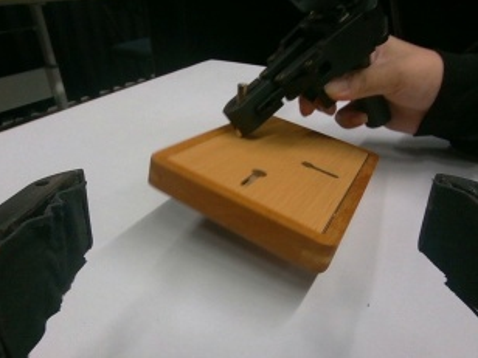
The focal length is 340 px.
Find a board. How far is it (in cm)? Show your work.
Position in the image: (267, 179)
Edges: (188, 141), (351, 217)
Apparent size = sqrt((351 - 188)^2 + (217 - 141)^2) = 180 px
Actual size: about 11.9 cm
Depth = focal length * actual size / apparent size = 340 * 11.9 / 180 = 22.5 cm
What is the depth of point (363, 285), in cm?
19.9
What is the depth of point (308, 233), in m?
0.169
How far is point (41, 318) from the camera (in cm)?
6.7
